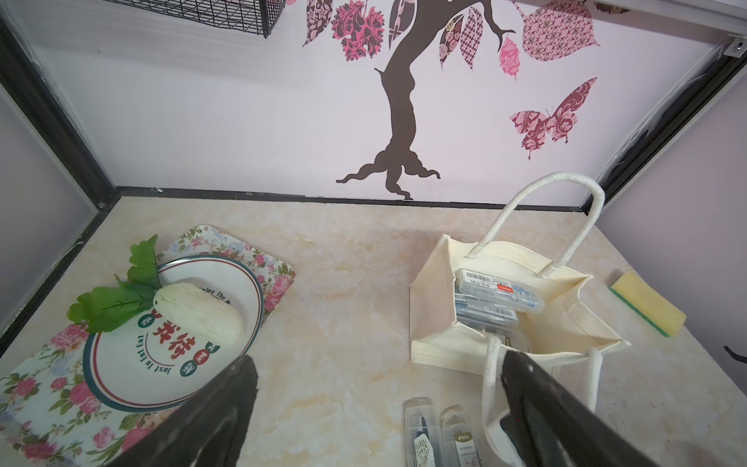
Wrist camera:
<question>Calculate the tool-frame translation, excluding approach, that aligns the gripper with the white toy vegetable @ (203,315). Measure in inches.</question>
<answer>Aligning the claw with the white toy vegetable @ (203,315) in the gripper frame takes 8.6 in to the left and 6.2 in down.</answer>
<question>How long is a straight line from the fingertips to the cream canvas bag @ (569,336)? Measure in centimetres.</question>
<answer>The gap between the jaw tips and the cream canvas bag @ (569,336) is about 38.3 cm.</answer>
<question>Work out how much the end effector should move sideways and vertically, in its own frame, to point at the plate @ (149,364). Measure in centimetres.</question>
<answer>Aligning the claw with the plate @ (149,364) in the tool frame takes 28.3 cm to the left and 20.4 cm down.</answer>
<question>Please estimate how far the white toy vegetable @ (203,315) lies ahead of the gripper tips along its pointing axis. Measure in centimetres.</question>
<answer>The along-axis distance from the fingertips to the white toy vegetable @ (203,315) works out to 18.5 cm.</answer>
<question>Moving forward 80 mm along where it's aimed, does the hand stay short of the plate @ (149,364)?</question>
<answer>Yes.</answer>
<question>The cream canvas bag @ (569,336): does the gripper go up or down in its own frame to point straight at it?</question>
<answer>To aim directly at the cream canvas bag @ (569,336), the end effector must shift, in its own frame, down.</answer>
